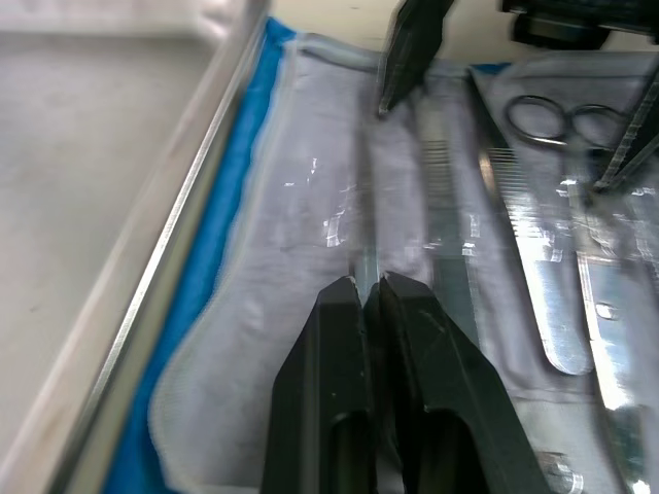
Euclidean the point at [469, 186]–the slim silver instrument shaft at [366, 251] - 4.0cm
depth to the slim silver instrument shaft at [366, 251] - 10.9cm
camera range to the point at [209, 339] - 9.3cm
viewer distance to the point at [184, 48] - 19.6cm
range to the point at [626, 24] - 14.0cm
